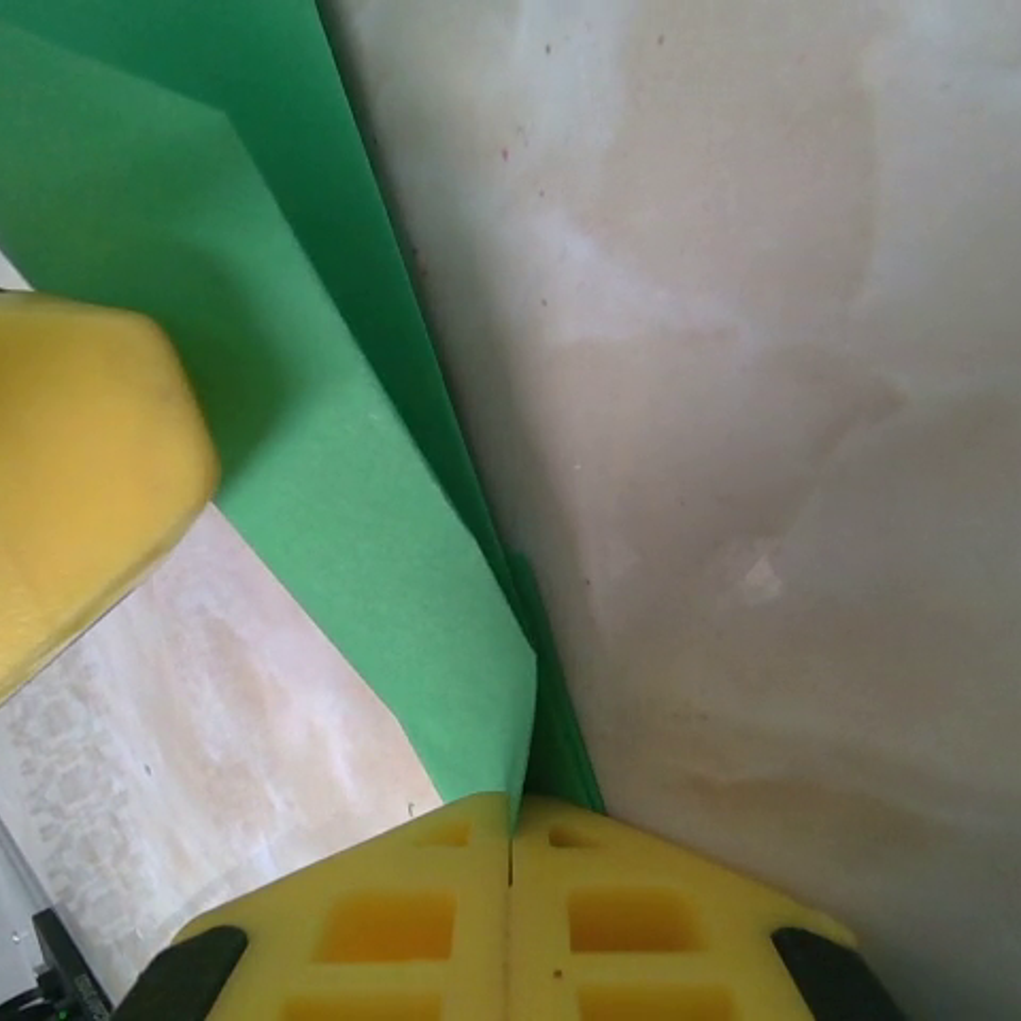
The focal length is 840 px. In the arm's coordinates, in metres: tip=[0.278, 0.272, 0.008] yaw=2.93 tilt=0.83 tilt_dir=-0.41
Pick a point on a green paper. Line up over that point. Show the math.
Green paper: at (120, 190)
Going straight down, the gripper lands at: (528, 828)
Gap right in the image ≈ -0.023 m
Gap up in the image ≈ 0.068 m
Image right, in the arm's axes = (cos(yaw), sin(yaw)) = (cos(2.93), sin(2.93)) = (-0.978, 0.210)
Image up, in the arm's axes = (-sin(yaw), cos(yaw)) = (-0.210, -0.978)
Move = gap right × image right + gap up × image up = -0.023 × (-0.978, 0.210) + 0.068 × (-0.210, -0.978) = (0.008, -0.071) m
New position = tip + move = (0.278, 0.272) + (0.008, -0.071) = (0.286, 0.201) m
Length of the move = √(0.008² + (-0.071)²) = 0.071 m
Lined up before moving (within 0.02 m)? 0.071 ≥ 0.02, so no
